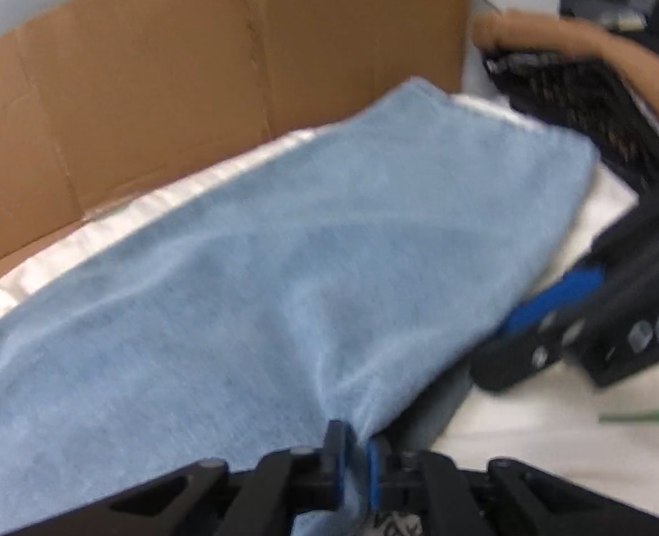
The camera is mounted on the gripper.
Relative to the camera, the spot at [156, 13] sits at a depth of 29.5 centimetres.
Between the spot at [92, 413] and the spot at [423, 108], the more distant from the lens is the spot at [423, 108].
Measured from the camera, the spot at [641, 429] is 14.3 centimetres away.
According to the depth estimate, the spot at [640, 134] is 25.1 centimetres from the camera.
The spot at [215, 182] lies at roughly 33.3 centimetres from the camera.
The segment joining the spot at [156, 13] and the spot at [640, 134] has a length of 42.0 centimetres.
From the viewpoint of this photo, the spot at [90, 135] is 33.9 centimetres away.
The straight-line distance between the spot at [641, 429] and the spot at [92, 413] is 27.0 centimetres.
